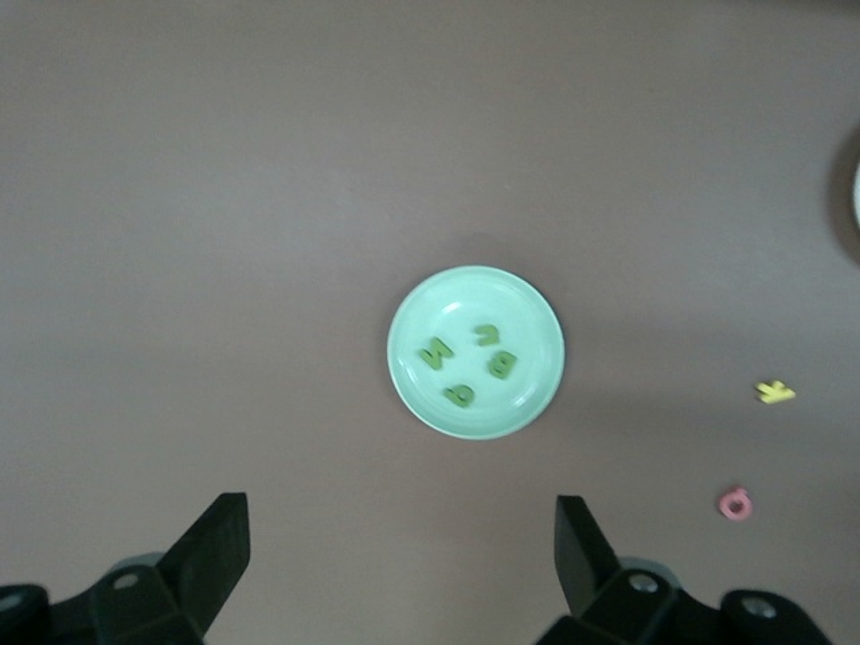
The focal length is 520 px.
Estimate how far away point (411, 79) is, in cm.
59.1
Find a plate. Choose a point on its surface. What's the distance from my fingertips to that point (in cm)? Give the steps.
Where the fingertips would meet: at (401, 525), depth ≈ 16.4 cm
Plate: at (476, 341), depth ≈ 61.3 cm
Ahead = object depth - fingertip depth = 61.3 - 16.4 = 44.9 cm
Right of the fingertips ≈ 6.0 cm
Down from the fingertips ≈ -4.6 cm
Distance = sqrt(ahead^2 + right^2 + down^2) = sqrt(44.9^2 + 6.0^2 + (-4.6)^2) = 45.5 cm
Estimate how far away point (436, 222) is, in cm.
60.7
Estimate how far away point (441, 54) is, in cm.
58.5
